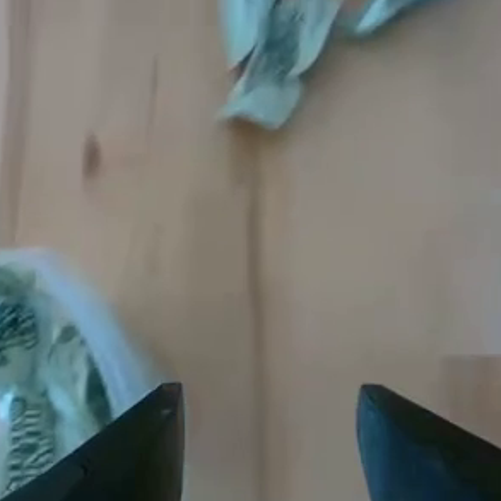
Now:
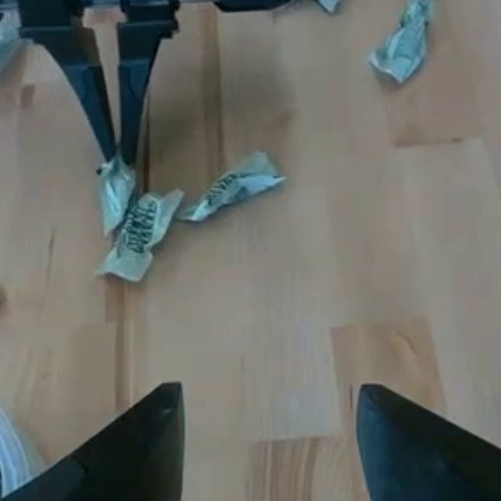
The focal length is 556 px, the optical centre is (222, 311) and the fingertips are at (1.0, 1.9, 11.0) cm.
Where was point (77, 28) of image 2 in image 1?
out of view
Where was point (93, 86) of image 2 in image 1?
out of view
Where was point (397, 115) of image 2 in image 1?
out of view
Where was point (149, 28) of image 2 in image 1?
out of view
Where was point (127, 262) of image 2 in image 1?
[262, 98]
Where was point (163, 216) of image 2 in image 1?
[316, 25]
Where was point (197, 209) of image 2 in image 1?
[368, 12]
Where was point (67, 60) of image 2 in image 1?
out of view
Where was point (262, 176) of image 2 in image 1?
out of view
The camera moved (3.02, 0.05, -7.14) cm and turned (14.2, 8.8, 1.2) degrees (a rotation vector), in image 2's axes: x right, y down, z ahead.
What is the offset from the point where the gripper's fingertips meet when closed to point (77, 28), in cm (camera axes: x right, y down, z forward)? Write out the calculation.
Same point in image 1: out of view, so can't triangulate
Depth ≈ 26.8 cm
Right of the camera ≈ -7.0 cm
Down from the camera ≈ -13.8 cm
Offset = (right, down, depth) − fingertips = (-7.0, -13.8, 26.8) − (1.0, 1.9, 11.0) = (-8.0, -15.7, 15.8) cm
Between the fingers? no
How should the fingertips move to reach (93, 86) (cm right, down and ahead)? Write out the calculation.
Same point in image 1: out of view, so can't triangulate
Depth ≈ 28.2 cm
Right of the camera = (x − centre x) × depth / focal length = (93 − 222) × 28.2 / 556 = -6.5 cm
Down from the camera = (y − centre y) × depth / focal length = (86 − 311) × 28.2 / 556 = -11.4 cm
Offset = (right, down, depth) − fingertips = (-6.5, -11.4, 28.2) − (1.0, 1.9, 11.0) = (-7.5, -13.3, 17.2) cm
Between the fingers? no
